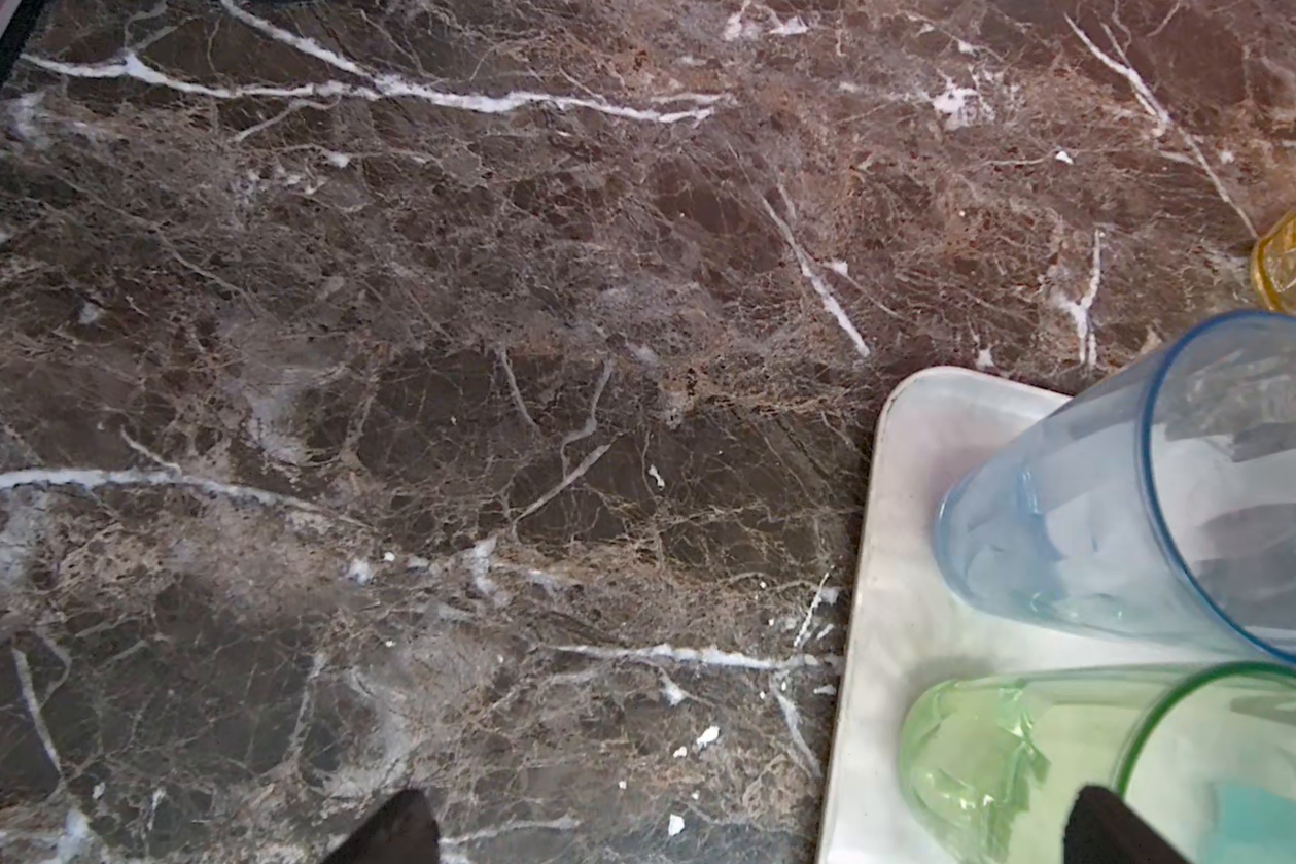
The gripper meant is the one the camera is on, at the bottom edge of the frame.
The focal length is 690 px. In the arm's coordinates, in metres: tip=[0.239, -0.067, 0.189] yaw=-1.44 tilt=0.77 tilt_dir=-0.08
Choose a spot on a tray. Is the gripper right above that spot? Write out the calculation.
Tray: pixel (918, 636)
Where the gripper would land: (653, 711)
Offset right in the picture ≈ 0.107 m
Offset up in the picture ≈ 0.024 m
Picture right, in the arm's axes = (cos(yaw), sin(yaw)) = (cos(-1.44), sin(-1.44)) = (0.130, -0.991)
Picture up, in the arm's axes = (-sin(yaw), cos(yaw)) = (0.991, 0.130)
Move = offset right × picture right + offset up × picture up = 0.107 × (0.130, -0.991) + 0.024 × (0.991, 0.130) = (0.038, -0.103) m
Target = tip + move = (0.239, -0.067) + (0.038, -0.103) = (0.277, -0.170) m
Length of the move = √(0.038² + (-0.103)²) = 0.110 m
Lined up (within 0.02 m)? 0.110 ≥ 0.02, so no
